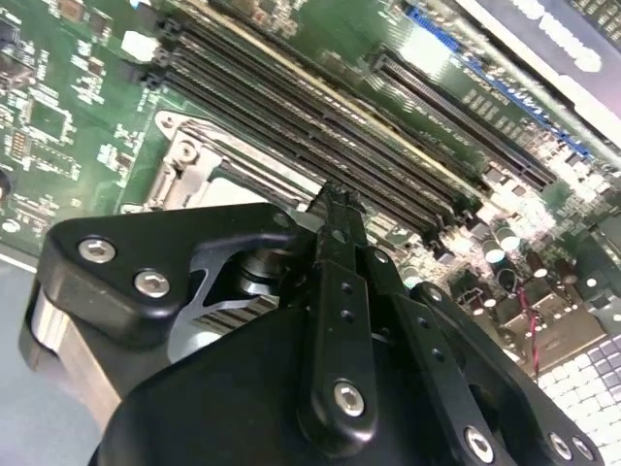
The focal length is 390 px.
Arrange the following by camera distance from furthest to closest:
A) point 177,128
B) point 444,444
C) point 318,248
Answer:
point 177,128
point 318,248
point 444,444

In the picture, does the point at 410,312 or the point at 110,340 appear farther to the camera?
the point at 410,312

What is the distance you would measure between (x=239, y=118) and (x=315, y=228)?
2.41 inches

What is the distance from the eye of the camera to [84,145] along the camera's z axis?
171 mm

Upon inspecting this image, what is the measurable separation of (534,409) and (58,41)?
19.2cm

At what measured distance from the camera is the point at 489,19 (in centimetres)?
7.2

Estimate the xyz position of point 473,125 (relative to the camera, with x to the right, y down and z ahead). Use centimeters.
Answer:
(6.2, -4.0, 14.4)

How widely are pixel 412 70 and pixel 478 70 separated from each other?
2.4cm

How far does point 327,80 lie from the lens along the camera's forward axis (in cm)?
14.7

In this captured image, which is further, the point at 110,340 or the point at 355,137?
the point at 355,137

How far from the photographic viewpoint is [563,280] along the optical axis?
18.7cm

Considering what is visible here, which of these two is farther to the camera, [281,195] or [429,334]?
[281,195]

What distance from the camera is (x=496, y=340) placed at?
0.652ft

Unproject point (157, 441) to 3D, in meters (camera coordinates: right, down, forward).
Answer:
(-0.020, 0.028, 0.050)

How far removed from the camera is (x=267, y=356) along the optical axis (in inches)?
2.82

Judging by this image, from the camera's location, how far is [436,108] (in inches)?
5.57

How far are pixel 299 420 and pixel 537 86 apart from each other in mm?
78

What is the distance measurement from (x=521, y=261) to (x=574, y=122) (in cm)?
12.8

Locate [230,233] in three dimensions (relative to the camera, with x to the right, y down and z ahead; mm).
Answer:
(-19, 1, 95)

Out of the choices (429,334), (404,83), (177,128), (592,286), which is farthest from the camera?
(592,286)

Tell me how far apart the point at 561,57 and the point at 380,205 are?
0.105 meters

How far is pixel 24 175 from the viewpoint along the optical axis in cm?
18.2

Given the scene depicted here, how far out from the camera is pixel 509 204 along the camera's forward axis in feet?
0.573
